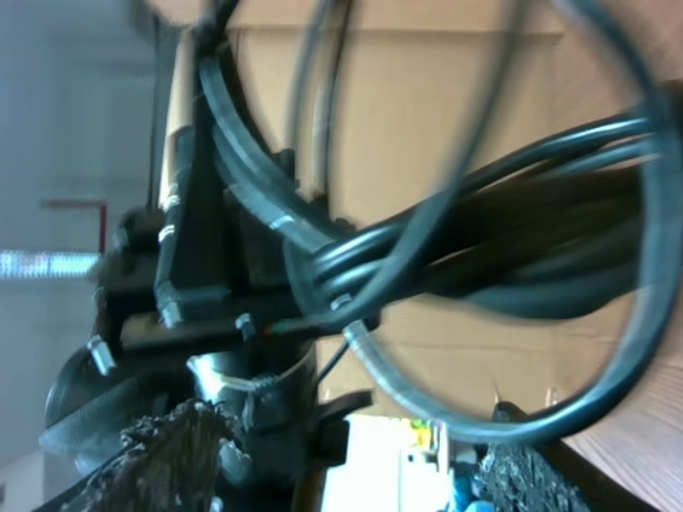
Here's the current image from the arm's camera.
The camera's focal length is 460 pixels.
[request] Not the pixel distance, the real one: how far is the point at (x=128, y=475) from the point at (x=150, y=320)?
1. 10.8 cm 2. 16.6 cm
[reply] 1.
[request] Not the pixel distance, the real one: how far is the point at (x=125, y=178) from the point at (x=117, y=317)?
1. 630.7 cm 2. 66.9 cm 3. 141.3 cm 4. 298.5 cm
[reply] 4.
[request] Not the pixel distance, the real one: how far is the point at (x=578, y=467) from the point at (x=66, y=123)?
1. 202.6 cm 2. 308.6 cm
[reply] 2.
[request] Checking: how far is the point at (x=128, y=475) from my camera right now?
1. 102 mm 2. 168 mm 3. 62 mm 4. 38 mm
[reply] 3.
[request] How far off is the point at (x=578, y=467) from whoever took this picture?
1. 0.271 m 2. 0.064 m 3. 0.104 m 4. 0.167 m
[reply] 2.
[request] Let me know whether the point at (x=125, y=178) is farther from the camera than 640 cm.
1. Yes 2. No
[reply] 2.
